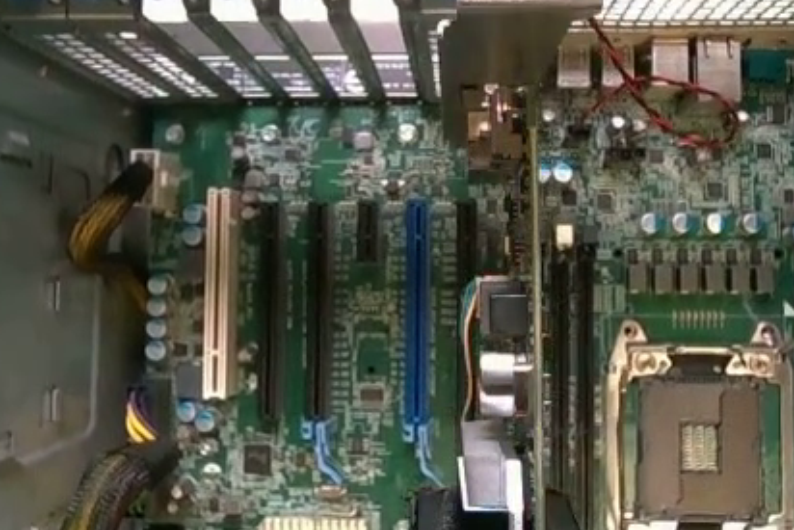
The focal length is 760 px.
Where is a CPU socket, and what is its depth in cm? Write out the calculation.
Location: (694, 442)
Edge pixels: (606, 456), (793, 456)
Apparent size = 793 - 606 = 187 px
Actual size ≈ 7.6 cm
Distance from the camera = focal length * actual size / apparent size = 760 * 7.6 / 187 = 30.9 cm
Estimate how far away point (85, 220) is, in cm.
25.7
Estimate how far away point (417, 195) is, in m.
0.32
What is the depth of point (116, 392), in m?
0.31
